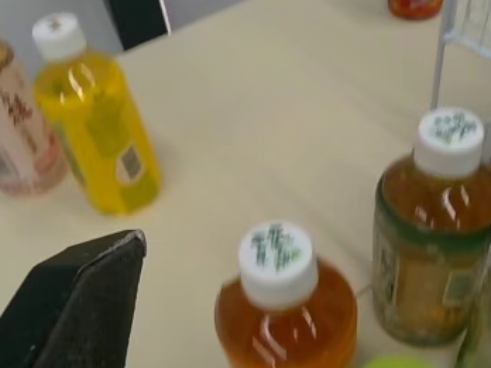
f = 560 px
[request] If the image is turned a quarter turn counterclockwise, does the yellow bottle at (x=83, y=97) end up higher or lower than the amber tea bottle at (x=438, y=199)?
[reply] Lower
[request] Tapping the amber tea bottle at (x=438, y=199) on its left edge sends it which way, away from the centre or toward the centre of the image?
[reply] Away from the centre
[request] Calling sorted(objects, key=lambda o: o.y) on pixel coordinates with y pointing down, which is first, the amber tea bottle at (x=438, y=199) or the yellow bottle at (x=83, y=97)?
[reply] The yellow bottle
